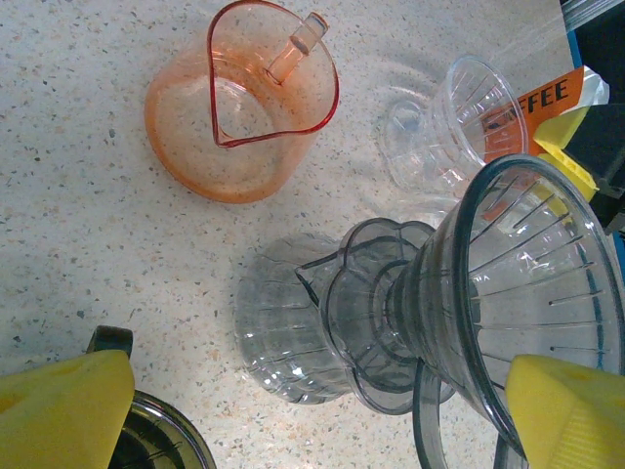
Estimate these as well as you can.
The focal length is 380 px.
How far apart, point to point, are the orange label at 532,107 and point 16,29?
426 millimeters or so.
Tell me how much more distant point 383,115 is than point 230,201.
It's 111 millimeters deeper.
What distance is the orange label at 532,107 from the camera at?
Depth: 384 millimeters.
Distance of point 326,80 from the lens?
I'd say 221 millimeters.
camera distance: point 74,250 less than point 15,415? Reply YES or NO.
NO
What's the length of the vector from point 74,250 to point 326,80?
About 169 millimeters.
